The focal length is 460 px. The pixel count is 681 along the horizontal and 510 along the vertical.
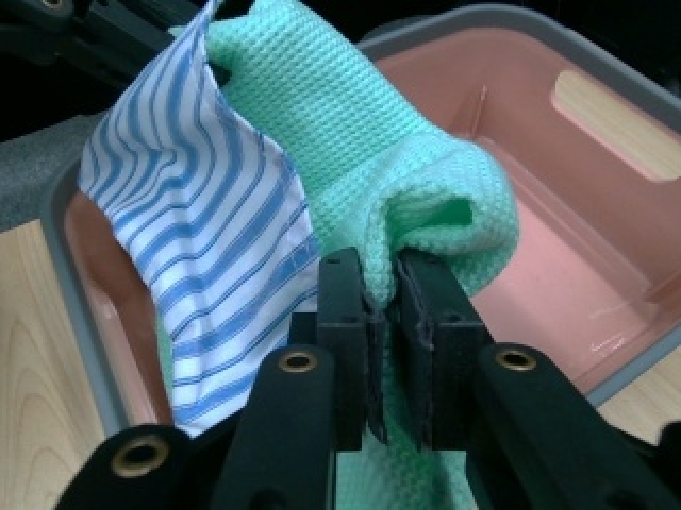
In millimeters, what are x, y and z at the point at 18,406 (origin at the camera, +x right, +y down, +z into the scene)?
(-160, 76, 228)

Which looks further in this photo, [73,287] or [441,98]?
[441,98]

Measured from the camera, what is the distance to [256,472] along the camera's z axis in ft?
0.162

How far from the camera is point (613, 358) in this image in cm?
23.2

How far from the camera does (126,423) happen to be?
0.138 metres

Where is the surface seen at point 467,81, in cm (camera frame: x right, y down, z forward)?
(8.0, -11.0, 29.3)

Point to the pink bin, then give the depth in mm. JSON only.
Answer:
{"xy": [637, 264], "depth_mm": 256}

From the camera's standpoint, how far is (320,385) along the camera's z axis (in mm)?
62

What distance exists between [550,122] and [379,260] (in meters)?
0.227

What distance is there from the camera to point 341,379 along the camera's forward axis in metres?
0.074

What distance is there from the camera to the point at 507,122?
11.78 inches

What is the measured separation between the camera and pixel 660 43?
1249 millimetres

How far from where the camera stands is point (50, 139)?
1.229 meters

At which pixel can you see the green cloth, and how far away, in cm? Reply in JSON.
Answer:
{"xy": [358, 117], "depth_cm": 14.0}

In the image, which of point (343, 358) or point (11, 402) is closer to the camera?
point (343, 358)

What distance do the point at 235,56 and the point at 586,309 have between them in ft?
0.722

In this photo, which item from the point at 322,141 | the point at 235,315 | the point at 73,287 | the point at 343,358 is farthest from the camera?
the point at 73,287

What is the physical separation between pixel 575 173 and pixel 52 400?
0.310 meters

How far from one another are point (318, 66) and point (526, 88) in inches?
7.44
